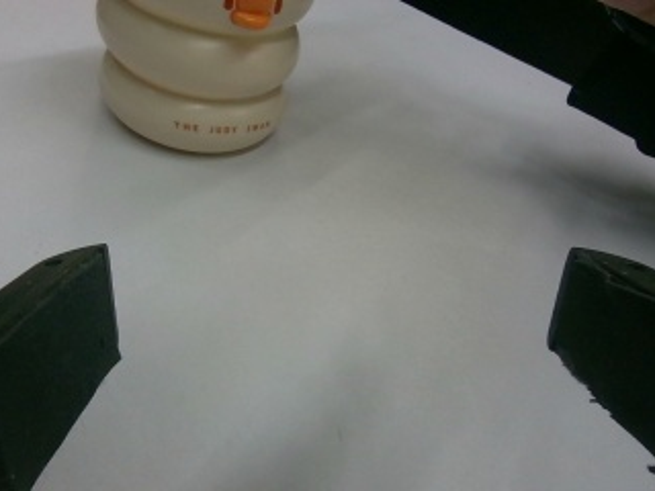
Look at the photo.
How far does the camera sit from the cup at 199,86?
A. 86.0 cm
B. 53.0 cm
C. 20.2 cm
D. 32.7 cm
C. 20.2 cm
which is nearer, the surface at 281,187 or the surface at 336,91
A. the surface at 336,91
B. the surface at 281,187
B. the surface at 281,187
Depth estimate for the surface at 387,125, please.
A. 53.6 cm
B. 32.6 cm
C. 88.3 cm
B. 32.6 cm
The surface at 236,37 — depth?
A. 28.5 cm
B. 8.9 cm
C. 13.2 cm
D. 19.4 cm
D. 19.4 cm
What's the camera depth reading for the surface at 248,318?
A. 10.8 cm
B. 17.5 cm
B. 17.5 cm
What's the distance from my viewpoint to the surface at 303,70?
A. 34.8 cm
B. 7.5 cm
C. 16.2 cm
A. 34.8 cm
